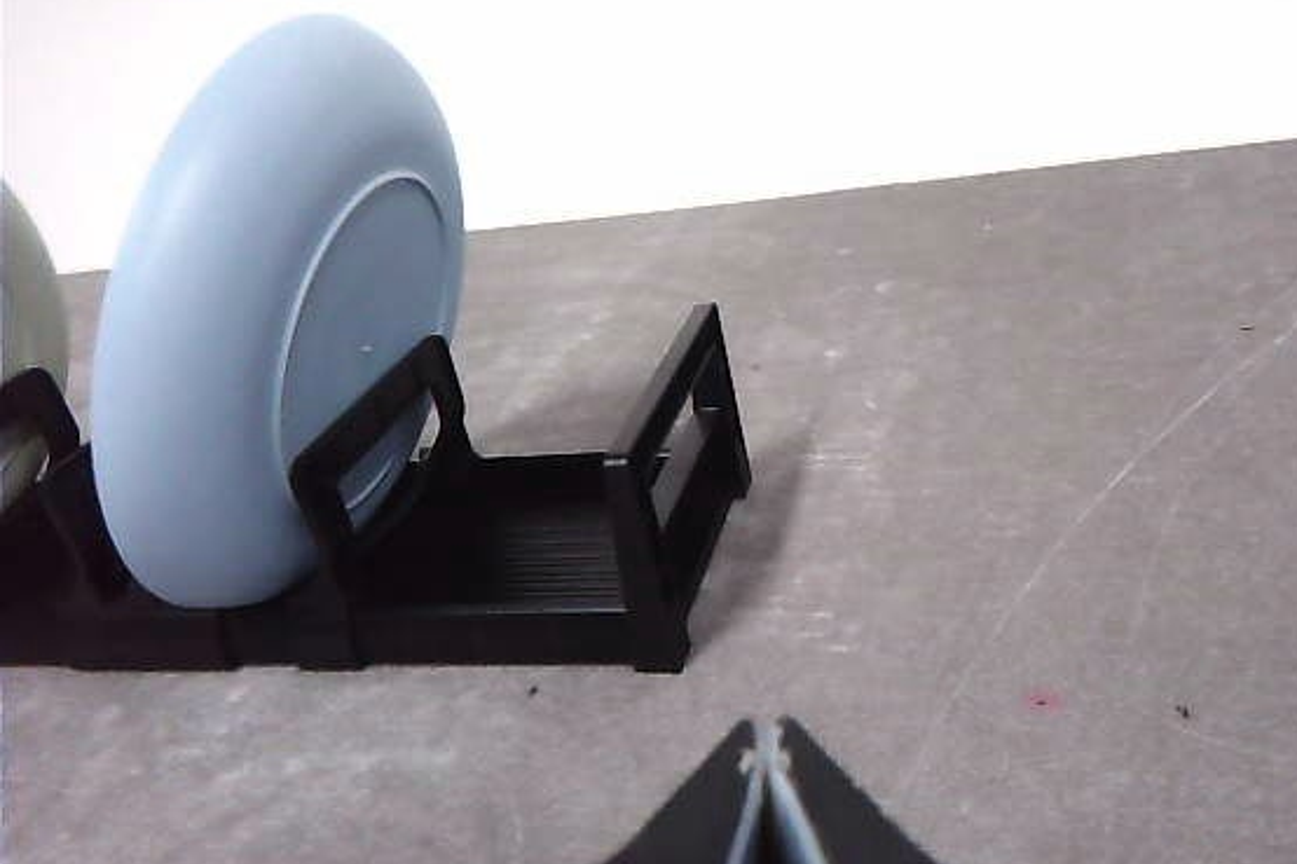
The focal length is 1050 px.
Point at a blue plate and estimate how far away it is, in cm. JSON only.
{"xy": [293, 240], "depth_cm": 29.1}
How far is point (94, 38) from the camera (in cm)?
78.9
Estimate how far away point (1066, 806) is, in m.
0.27
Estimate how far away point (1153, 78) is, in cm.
68.6
